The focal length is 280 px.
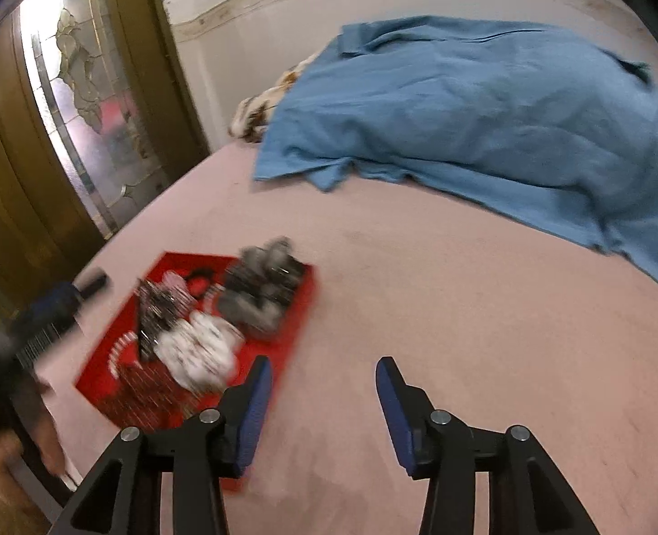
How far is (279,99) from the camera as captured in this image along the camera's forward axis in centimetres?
59.1

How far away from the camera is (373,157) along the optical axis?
493 mm

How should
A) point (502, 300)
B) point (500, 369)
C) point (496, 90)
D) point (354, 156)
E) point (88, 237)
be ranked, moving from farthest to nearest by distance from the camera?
point (88, 237)
point (354, 156)
point (496, 90)
point (502, 300)
point (500, 369)

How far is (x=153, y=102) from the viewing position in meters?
0.76

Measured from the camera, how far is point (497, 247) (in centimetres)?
32.6

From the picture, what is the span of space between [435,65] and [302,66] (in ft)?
1.19

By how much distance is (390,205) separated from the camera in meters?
0.42

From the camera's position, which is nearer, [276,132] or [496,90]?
[496,90]

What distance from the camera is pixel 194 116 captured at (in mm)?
927

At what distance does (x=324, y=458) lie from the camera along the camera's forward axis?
180 mm

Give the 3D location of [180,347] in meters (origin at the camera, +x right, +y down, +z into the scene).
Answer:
(-0.139, 0.072, 0.224)

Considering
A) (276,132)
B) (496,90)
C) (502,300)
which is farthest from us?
(276,132)

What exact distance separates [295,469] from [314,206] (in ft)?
1.20

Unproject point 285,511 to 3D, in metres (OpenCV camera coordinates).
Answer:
(-0.032, 0.182, 0.147)

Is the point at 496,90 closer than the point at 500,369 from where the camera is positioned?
No

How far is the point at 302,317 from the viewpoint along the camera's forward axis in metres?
0.27

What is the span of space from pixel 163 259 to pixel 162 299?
107 mm

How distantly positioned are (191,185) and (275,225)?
349 millimetres

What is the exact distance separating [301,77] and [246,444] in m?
0.73

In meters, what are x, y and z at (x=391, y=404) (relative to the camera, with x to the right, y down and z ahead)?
(0.023, 0.048, 0.088)

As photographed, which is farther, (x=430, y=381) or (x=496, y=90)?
(x=496, y=90)

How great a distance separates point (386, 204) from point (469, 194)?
0.479 ft

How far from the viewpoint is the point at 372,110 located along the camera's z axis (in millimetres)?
436
